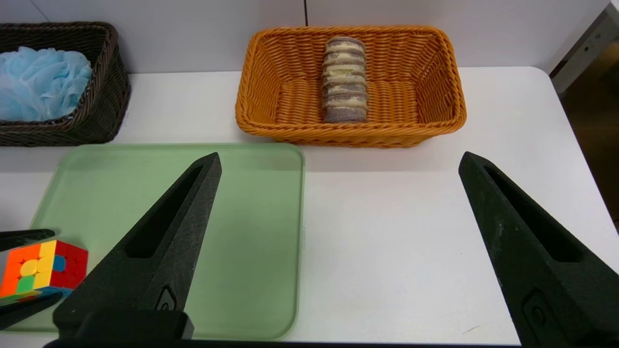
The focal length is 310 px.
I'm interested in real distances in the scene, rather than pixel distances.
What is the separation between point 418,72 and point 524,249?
0.471 meters

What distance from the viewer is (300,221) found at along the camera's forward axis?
423mm

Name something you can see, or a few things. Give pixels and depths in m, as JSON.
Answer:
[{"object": "blue puff", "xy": [40, 82], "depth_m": 0.431}, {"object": "food", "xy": [344, 80], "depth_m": 0.449}, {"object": "cube", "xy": [44, 265], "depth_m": 0.357}]

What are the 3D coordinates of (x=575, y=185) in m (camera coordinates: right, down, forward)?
(0.364, 0.014, 0.430)

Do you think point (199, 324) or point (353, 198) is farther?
point (353, 198)

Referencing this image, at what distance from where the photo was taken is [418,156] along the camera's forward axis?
0.467 m

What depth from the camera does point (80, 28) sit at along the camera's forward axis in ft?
1.578

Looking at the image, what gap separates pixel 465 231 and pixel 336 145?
0.212 metres

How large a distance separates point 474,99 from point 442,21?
13.5cm

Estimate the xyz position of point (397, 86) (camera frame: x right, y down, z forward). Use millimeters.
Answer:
(141, -148, 515)

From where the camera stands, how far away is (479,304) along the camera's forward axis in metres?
0.363

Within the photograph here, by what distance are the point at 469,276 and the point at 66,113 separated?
59.4 centimetres

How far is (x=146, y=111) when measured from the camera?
539 millimetres

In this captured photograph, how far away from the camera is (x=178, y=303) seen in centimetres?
8.1

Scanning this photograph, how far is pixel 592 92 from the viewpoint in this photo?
1416 millimetres

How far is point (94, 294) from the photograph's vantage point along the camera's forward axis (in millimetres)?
63

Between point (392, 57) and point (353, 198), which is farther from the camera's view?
point (392, 57)

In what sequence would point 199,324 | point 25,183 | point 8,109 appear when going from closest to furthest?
point 199,324 < point 8,109 < point 25,183
